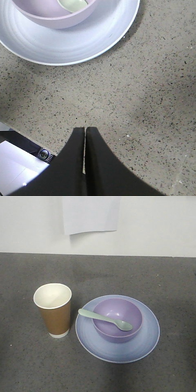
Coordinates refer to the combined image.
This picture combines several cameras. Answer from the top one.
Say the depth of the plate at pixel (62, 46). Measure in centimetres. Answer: 28.5cm
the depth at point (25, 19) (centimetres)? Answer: 29.6cm
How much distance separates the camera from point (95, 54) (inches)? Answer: 10.1in
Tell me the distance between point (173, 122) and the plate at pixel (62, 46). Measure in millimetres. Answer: 182mm
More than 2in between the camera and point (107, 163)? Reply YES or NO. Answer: YES
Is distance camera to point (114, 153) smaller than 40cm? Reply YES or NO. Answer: YES
